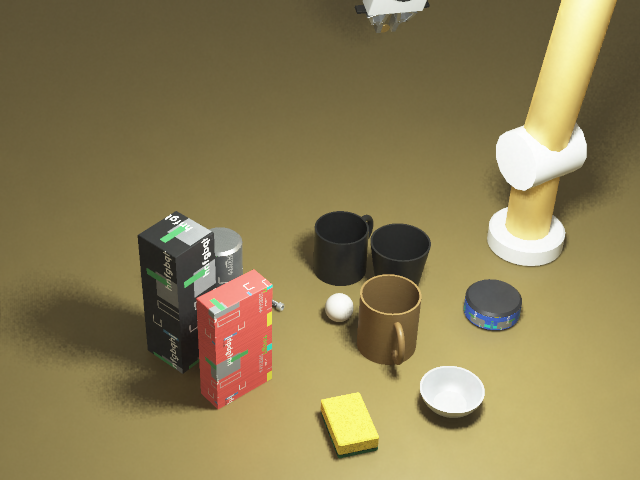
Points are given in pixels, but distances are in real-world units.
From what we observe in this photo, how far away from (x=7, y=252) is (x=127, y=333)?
0.278m

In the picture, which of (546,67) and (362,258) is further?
(362,258)

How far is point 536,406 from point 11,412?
72.1cm

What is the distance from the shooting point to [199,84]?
2243mm

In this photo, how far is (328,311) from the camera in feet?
5.606

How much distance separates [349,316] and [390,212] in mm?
289

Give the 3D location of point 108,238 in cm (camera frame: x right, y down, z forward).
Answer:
(-34.2, -0.2, 186.7)

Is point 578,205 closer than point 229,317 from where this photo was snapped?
No

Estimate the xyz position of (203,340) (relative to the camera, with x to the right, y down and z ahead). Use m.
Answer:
(-0.154, 0.133, 1.530)

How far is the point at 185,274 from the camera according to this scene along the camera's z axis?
1.534 metres

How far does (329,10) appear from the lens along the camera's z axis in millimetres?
2495

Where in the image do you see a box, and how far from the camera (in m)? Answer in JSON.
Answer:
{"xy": [235, 338], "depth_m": 1.528}

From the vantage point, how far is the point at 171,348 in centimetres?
162.1

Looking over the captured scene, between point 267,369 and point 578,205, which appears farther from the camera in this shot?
point 578,205

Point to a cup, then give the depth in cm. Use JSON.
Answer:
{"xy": [400, 248], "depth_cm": 179.0}

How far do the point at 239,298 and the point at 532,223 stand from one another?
0.552 m

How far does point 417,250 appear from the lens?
1.775 metres

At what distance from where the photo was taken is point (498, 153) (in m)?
1.783

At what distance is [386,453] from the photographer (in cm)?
153.2
